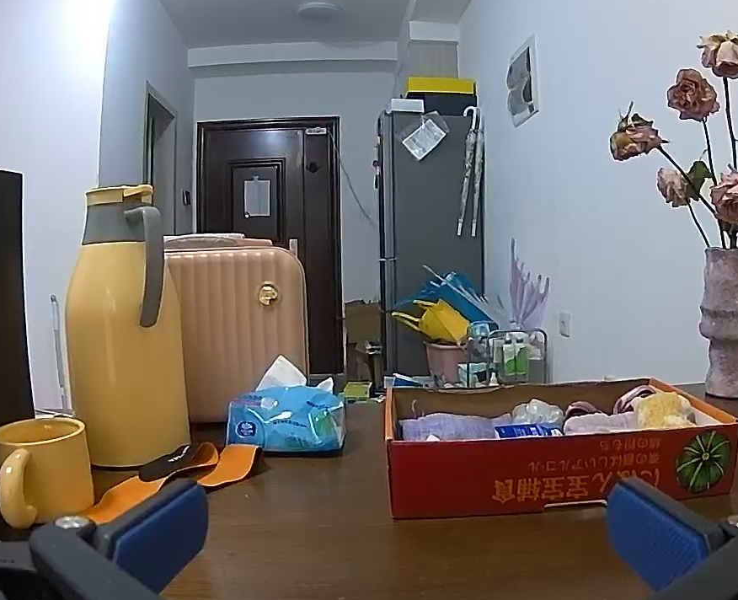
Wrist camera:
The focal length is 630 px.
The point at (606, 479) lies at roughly 504 mm from the camera.
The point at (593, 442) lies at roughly 500 mm from the camera.
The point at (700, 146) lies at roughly 1304 mm from the camera.
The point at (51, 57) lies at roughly 2784 mm from the camera.
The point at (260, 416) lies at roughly 701 mm from the camera.
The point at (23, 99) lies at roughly 2779 mm from the camera.
